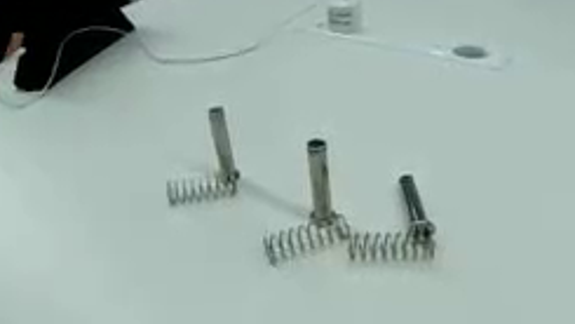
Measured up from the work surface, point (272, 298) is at 0.000 m.
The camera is 0.209 m above the work surface.
